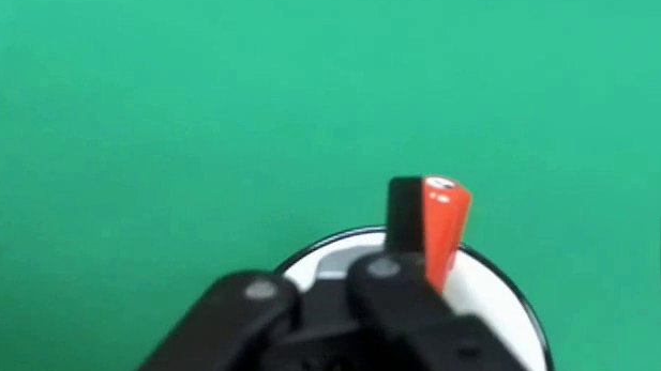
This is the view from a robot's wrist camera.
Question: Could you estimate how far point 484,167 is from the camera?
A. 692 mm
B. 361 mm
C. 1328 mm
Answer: B

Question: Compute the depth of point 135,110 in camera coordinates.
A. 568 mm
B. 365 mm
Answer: B

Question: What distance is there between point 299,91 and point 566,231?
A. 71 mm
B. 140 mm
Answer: B

